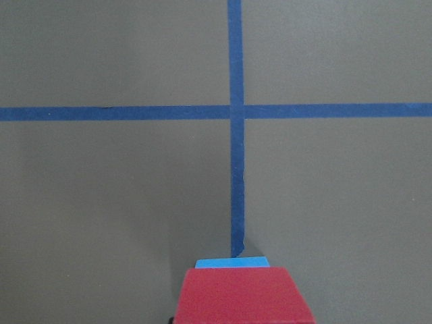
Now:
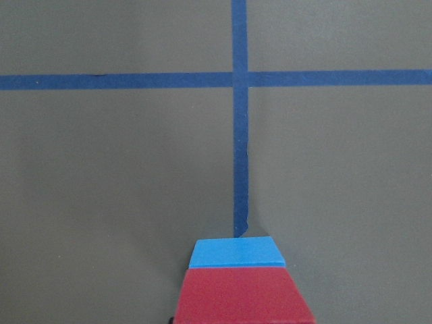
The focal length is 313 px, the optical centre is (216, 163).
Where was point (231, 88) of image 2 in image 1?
[229, 120]
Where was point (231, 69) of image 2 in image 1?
[229, 103]
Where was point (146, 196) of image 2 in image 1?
[149, 219]
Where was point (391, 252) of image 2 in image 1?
[377, 271]
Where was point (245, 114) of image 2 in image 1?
[241, 143]
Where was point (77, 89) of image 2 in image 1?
[87, 120]
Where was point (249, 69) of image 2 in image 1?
[245, 103]
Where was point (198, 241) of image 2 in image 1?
[197, 261]
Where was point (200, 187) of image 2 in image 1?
[199, 211]
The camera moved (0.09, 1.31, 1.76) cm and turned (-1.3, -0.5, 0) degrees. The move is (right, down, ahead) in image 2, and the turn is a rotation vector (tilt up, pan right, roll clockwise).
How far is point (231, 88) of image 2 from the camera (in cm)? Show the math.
Match in image 1: (229, 120)
Lens distortion: small
With the camera's turn undone = (229, 120) rotated by (1.3, 0.5, 0) degrees = (232, 113)
Disparity in y = 113 - 88 = 25 px
Pixels from centre = 113 - 163 = -50 px
Depth = (focal length · move down - pixels from centre · move ahead) / disparity = (313 · 1.31 - (-50) · 1.76) / 25 = (410.03 - (-88)) / 25 = 498.03 / 25 = 19.9 cm
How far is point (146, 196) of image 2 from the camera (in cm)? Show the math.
Match in image 1: (149, 219)
Lens distortion: small
With the camera's turn undone = (149, 219) rotated by (1.3, 0.5, 0) degrees = (152, 212)
Disparity in y = 212 - 196 = 16 px
Pixels from centre = 212 - 163 = 49 px
Depth = (focal length · move down - pixels from centre · move ahead) / disparity = (313 · 1.31 - 49 · 1.76) / 16 = (410.03 - 86.24) / 16 = 323.79 / 16 = 20.2 cm
